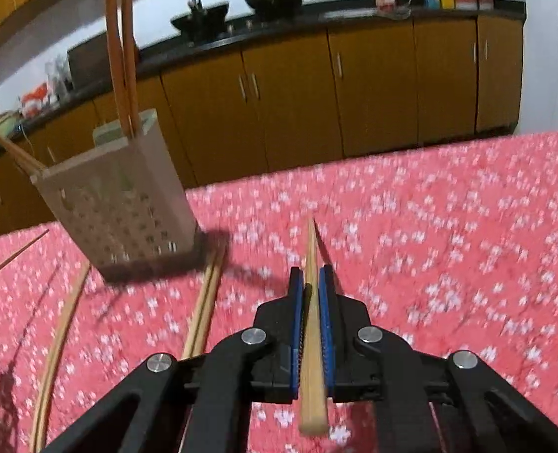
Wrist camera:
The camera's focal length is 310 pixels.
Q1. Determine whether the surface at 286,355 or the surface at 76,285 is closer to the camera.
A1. the surface at 286,355

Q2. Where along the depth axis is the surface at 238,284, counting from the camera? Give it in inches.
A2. about 10.7 in

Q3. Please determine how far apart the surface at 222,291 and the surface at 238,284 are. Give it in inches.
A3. about 0.7 in

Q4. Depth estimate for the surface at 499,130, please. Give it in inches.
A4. about 58.0 in

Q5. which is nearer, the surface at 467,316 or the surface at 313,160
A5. the surface at 467,316

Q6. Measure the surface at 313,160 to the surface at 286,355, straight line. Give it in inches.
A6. about 58.8 in

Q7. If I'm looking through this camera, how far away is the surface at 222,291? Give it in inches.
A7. about 10.5 in

